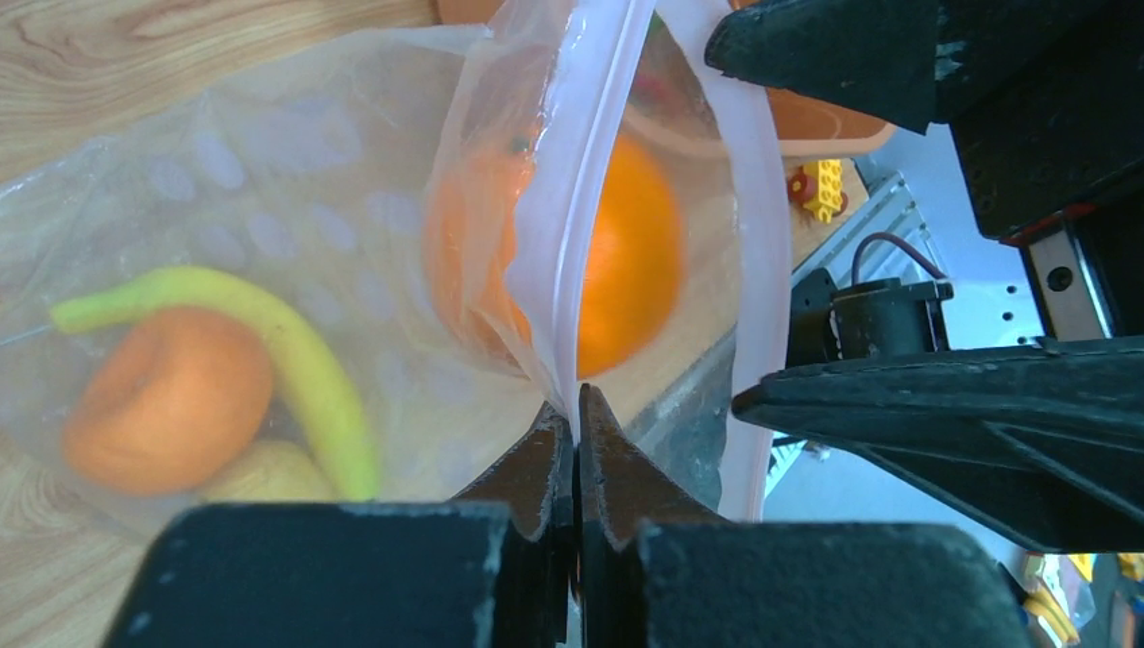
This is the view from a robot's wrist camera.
Does a 100 mm opening suffice to grasp the orange at (165, 419) across its width?
Answer: Yep
